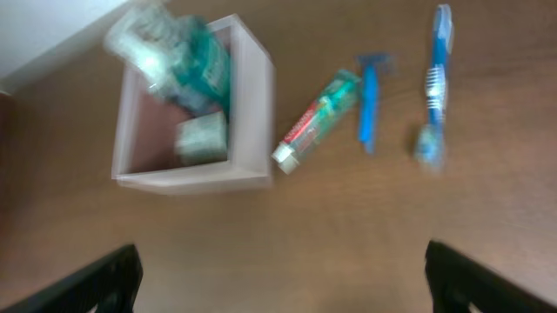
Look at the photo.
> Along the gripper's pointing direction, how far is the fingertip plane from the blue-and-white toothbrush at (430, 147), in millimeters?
Around 196 mm
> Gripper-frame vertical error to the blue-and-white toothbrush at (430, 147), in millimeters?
Down by 41 mm
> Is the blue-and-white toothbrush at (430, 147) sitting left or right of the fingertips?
Right
